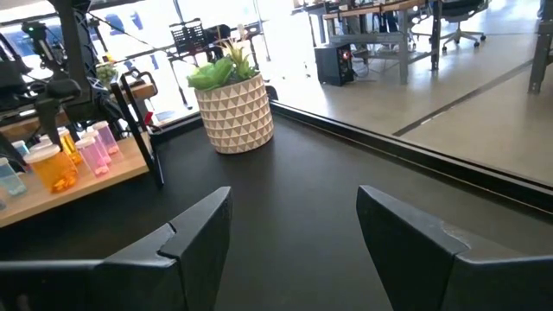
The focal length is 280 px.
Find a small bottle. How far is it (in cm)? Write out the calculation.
Pixel: (100, 126)
Edges: (98, 123), (117, 152)
Size in the image = √((117 - 98)² + (152 - 123)²) = 35 px
Actual size ≈ 6.3 cm
Depth = focal length × actual size / size in the image = 280 × 6.3 / 35 = 50.4 cm
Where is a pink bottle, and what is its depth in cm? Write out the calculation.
Pixel: (85, 145)
Edges: (83, 138), (101, 175)
Size in the image = √((101 - 83)² + (175 - 138)²) = 41 px
Actual size ≈ 6.4 cm
Depth = focal length × actual size / size in the image = 280 × 6.4 / 41 = 43.7 cm
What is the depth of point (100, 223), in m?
0.418
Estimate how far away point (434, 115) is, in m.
2.196
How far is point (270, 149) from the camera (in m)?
0.513
